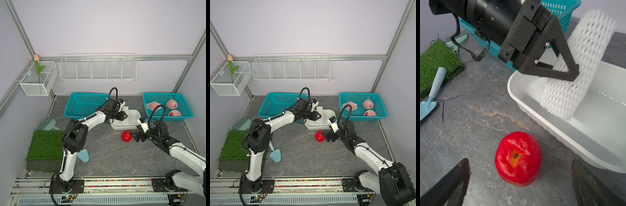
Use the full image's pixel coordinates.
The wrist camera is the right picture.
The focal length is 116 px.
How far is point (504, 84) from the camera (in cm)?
33.8
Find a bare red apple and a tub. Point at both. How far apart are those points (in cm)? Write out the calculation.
Bare red apple: pixel (518, 159), depth ≈ 15.4 cm
Tub: pixel (611, 125), depth ≈ 21.4 cm
Gap across the image ≈ 17.5 cm
Depth gap = 21.4 - 15.4 = 6.0 cm
Total distance = √(gap across the image² + depth gap²) = √(17.5² + 6.0²) = 18.5 cm
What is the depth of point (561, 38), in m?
0.119
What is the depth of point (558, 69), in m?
0.160
